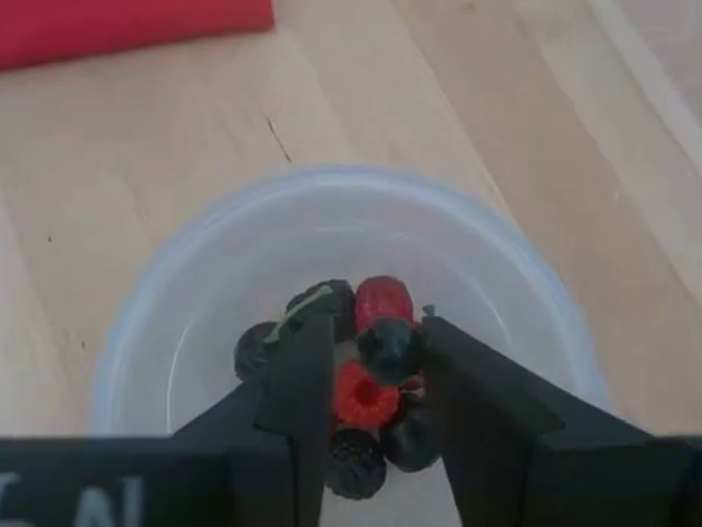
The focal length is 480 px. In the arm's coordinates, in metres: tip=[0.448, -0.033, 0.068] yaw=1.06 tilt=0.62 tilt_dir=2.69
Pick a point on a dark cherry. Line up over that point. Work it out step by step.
Dark cherry: pixel (388, 349)
Spot straight below the gripper: (388, 346)
Offset right in the image: about 0.000 m
Offset up in the image: about -0.001 m
Image right, in the arm's axes = (cos(yaw), sin(yaw)) = (cos(1.06), sin(1.06)) = (0.489, 0.872)
Image up, in the arm's axes = (-sin(yaw), cos(yaw)) = (-0.872, 0.489)
Move = offset right * image right + offset up * image up = 0.000 * (0.489, 0.872) + (-0.001) * (-0.872, 0.489) = (0.001, 0.000) m
Goal = tip + move = (0.448, -0.033) + (0.001, 0.000) = (0.449, -0.033) m
Length of the move = sqrt(0.001^2 + 0.000^2) = 0.001 m
Already lined up (within 0.02 m)? 0.001 < 0.02, so yes
